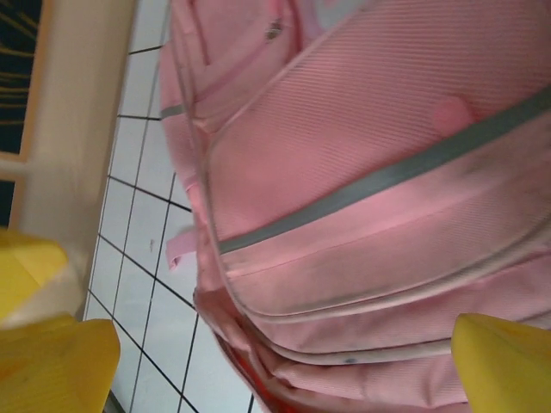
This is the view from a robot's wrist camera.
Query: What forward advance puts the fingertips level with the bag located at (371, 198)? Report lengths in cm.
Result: roughly 7.6 centimeters
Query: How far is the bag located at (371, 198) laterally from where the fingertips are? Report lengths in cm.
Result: 4.2 centimeters to the right
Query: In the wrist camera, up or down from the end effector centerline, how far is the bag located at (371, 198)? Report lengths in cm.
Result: 0.7 centimeters up
